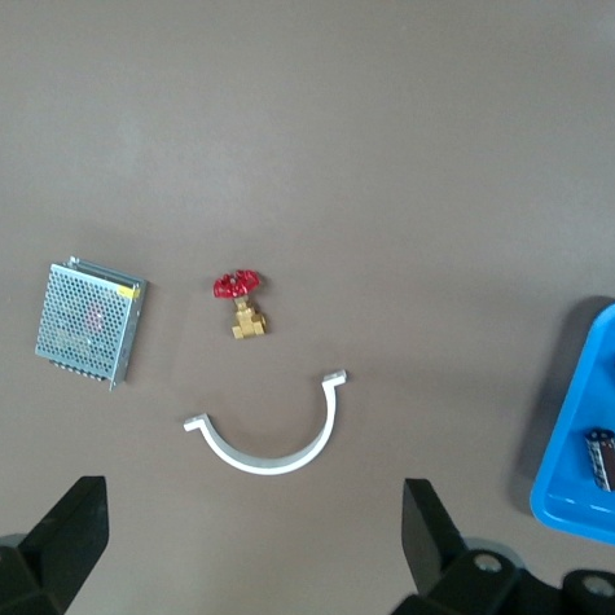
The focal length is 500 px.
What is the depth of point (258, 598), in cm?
64.7
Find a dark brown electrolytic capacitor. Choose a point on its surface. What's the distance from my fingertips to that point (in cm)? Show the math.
Where the fingertips would meet: pixel (254, 506), depth: about 16.4 cm
Dark brown electrolytic capacitor: pixel (602, 449), depth: about 53.3 cm
Ahead = object depth - fingertip depth = 53.3 - 16.4 = 36.9 cm
Right of the fingertips: about 35.0 cm
Down from the fingertips: about 8.1 cm
Straight-line distance = sqrt(ahead^2 + right^2 + down^2) = sqrt(36.9^2 + 35.0^2 + 8.1^2) = 51.5 cm
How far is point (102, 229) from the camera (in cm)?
58.3
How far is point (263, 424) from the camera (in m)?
0.603
